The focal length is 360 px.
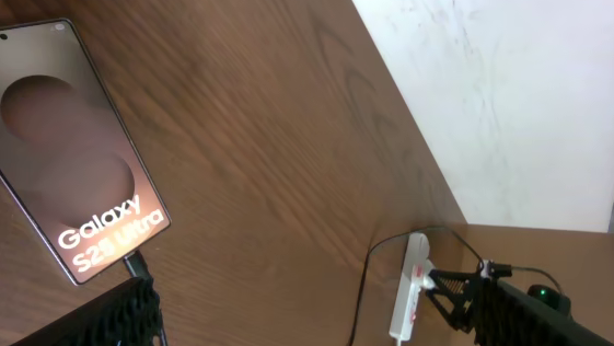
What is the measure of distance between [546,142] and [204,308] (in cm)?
69.4

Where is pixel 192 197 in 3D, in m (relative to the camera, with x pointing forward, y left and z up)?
(0.324, 0.102, -0.022)

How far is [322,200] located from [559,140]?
0.515 m

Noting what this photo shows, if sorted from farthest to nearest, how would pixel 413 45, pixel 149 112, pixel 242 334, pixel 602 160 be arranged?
pixel 602 160 > pixel 413 45 > pixel 242 334 > pixel 149 112

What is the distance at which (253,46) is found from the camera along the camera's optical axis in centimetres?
37.8

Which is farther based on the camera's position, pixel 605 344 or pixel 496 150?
pixel 496 150

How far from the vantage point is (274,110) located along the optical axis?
406 mm

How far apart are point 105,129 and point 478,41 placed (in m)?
0.516

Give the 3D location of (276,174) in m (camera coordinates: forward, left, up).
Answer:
(0.409, 0.034, -0.002)

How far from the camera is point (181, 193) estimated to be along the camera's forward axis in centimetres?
31.5

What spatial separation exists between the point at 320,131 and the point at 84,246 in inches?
11.90

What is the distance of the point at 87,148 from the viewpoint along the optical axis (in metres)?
0.247

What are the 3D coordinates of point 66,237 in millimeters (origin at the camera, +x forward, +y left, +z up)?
(240, 158, -42)

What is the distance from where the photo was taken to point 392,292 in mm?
666

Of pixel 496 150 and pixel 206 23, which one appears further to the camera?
pixel 496 150

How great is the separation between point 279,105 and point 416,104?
38.6 cm

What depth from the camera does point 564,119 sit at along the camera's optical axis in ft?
2.013

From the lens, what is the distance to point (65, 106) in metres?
0.237

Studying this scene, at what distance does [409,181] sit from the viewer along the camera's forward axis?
0.724 meters

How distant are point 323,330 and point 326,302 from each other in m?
0.036

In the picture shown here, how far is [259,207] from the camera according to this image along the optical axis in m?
0.389

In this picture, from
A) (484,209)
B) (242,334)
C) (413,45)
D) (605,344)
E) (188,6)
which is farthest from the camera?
(484,209)

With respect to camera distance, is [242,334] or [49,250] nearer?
[49,250]
